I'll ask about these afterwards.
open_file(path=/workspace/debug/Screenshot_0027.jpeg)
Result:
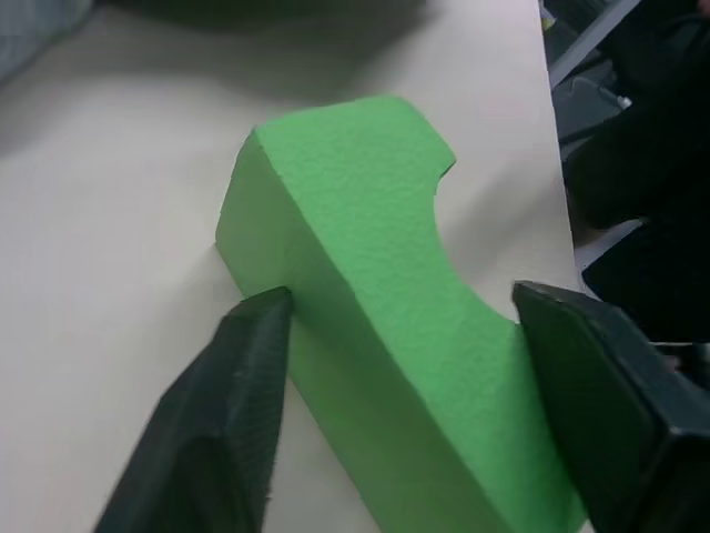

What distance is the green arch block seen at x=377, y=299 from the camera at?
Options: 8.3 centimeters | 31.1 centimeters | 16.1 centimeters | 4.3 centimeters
8.3 centimeters
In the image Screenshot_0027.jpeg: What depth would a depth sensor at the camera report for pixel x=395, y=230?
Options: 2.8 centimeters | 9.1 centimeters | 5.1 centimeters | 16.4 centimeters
9.1 centimeters
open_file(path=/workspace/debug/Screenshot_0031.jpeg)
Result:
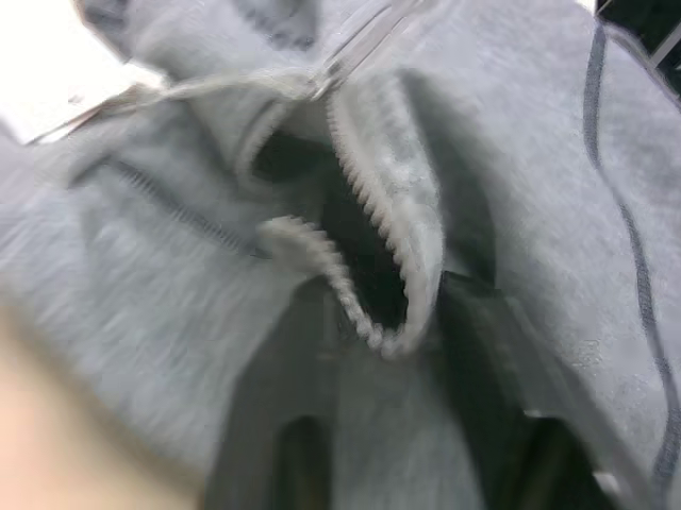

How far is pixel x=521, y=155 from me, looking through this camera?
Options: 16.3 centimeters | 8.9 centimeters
8.9 centimeters
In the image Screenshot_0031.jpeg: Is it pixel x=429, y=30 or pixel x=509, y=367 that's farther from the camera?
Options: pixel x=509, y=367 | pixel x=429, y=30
pixel x=429, y=30
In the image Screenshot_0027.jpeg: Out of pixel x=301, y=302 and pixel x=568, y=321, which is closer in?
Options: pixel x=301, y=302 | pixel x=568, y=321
pixel x=568, y=321
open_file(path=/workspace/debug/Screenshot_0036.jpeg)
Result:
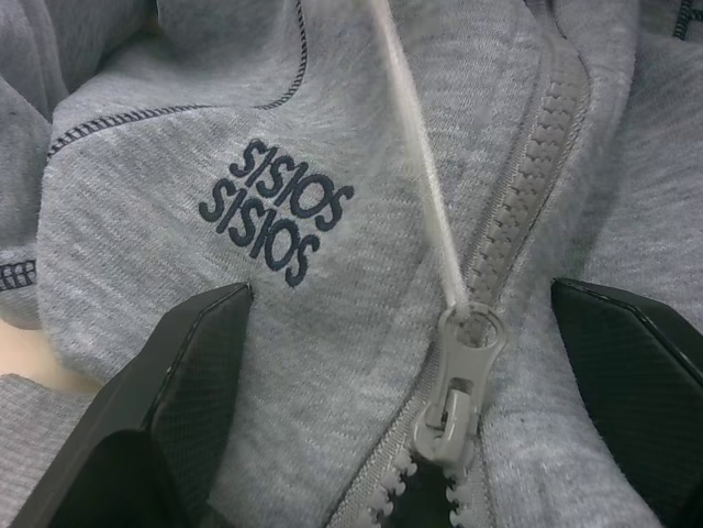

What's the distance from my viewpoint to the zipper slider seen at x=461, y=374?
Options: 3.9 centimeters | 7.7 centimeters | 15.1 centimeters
7.7 centimeters
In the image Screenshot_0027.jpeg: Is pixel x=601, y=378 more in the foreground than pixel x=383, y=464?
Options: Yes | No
Yes
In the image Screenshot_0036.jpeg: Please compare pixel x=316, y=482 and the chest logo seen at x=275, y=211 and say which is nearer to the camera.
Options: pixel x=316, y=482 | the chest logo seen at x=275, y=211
pixel x=316, y=482
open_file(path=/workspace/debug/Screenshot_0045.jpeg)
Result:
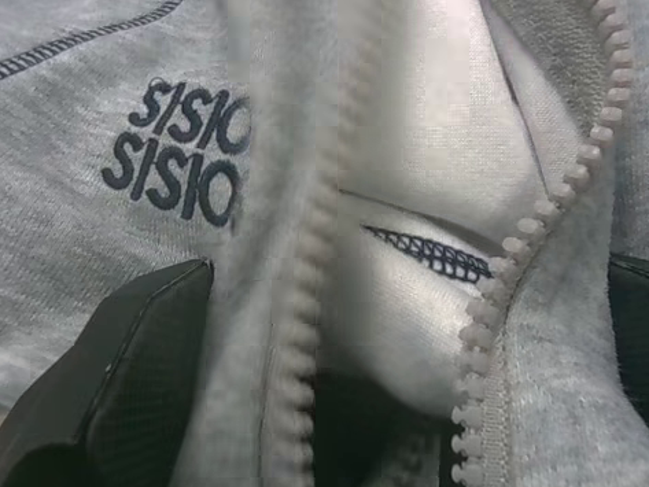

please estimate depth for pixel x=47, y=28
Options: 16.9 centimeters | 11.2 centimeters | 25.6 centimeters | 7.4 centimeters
11.2 centimeters
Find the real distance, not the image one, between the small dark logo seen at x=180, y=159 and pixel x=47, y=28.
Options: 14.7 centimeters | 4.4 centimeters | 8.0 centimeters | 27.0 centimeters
4.4 centimeters
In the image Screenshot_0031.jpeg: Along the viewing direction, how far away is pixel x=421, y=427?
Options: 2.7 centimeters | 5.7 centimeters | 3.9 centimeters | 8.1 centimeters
8.1 centimeters
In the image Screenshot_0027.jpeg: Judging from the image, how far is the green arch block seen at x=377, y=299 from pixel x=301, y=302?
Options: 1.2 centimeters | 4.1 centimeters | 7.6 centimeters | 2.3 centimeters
2.3 centimeters
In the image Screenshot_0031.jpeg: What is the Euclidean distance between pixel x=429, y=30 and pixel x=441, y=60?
1.2 centimeters
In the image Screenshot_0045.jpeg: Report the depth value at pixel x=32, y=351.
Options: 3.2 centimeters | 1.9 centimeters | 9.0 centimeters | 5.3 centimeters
9.0 centimeters
